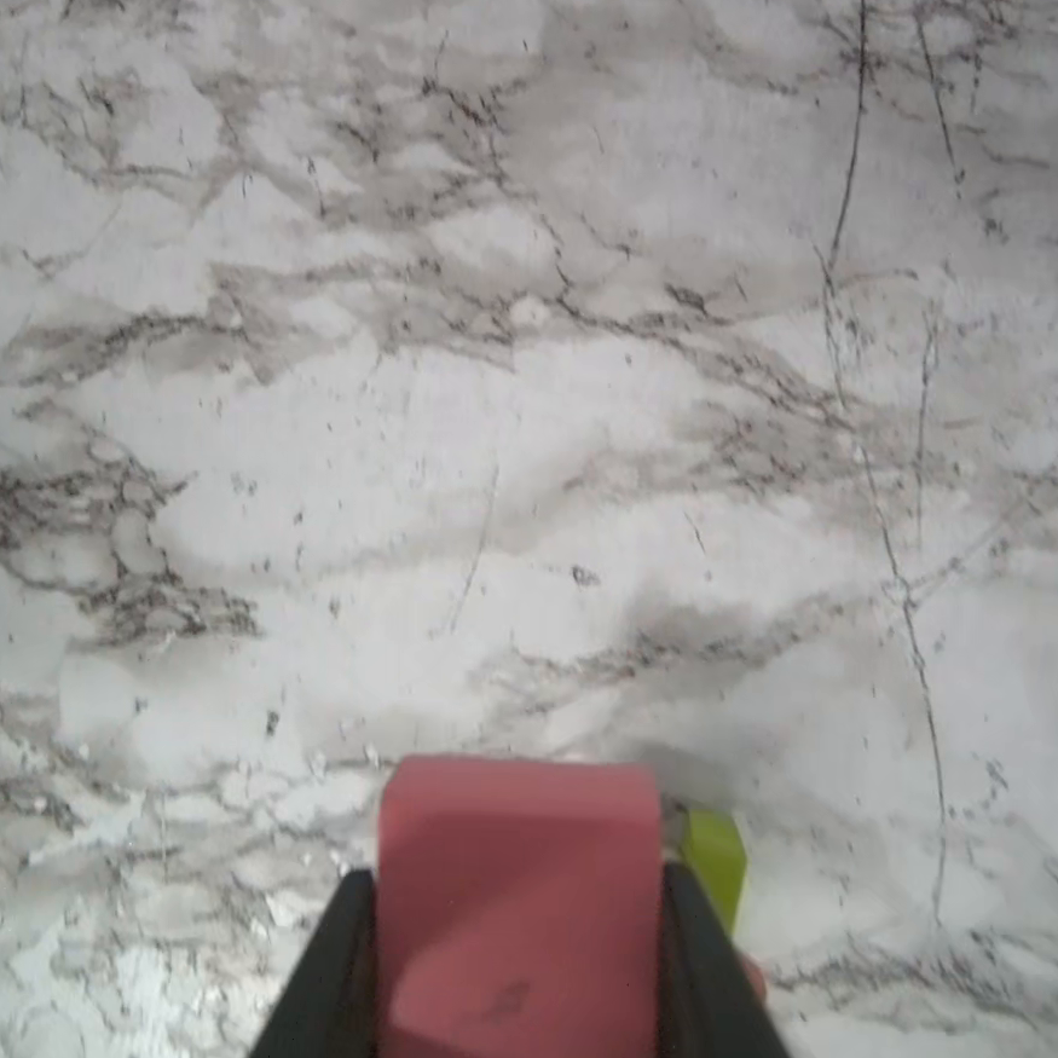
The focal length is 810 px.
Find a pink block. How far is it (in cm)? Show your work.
Location: (522, 850)
Endpoints: (376, 918), (656, 929)
Size in pixels = sqrt((656 - 376)**2 + (929 - 918)**2) = 280 px
True size ~ 2.9 cm
Distance = focal length * true size / size in pixels = 810 * 2.9 / 280 = 8.4 cm
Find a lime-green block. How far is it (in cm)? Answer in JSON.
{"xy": [716, 845], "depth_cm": 23.0}
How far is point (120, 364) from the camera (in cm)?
29.4
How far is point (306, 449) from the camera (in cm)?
28.2
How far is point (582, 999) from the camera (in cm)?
8.4
